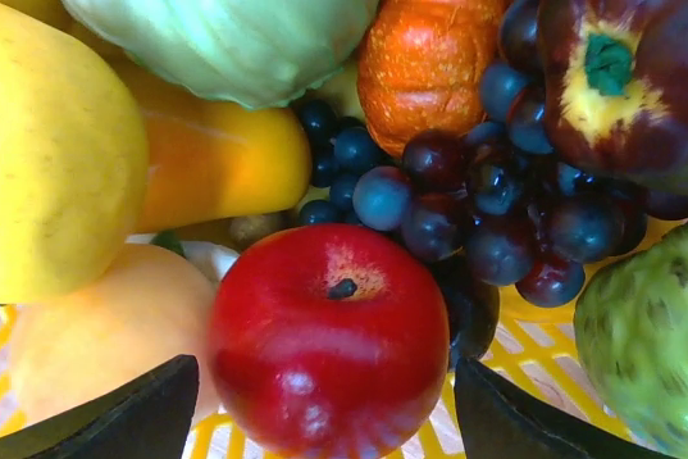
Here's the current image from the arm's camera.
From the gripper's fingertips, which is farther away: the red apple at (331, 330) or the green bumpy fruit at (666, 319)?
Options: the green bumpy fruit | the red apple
the green bumpy fruit
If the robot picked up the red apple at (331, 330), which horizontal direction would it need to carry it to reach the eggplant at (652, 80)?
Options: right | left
right
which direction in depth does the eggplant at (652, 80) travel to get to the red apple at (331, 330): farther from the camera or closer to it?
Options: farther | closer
farther
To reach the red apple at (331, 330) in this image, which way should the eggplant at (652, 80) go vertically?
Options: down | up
down
